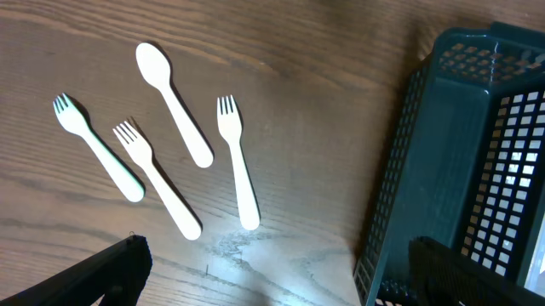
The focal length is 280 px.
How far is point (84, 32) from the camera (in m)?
0.330
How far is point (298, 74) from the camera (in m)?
0.327
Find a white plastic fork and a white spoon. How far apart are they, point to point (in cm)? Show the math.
White plastic fork: pixel (137, 145), depth ~ 32.8 cm
White spoon: pixel (154, 65), depth ~ 32.2 cm
Difference across the image ~ 9.7 cm
Depth difference = 32.8 - 32.2 = 0.6 cm
Straight-line distance = sqrt(difference across the image**2 + depth difference**2) = sqrt(9.7**2 + 0.6**2) = 9.7 cm
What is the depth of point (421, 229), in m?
0.326
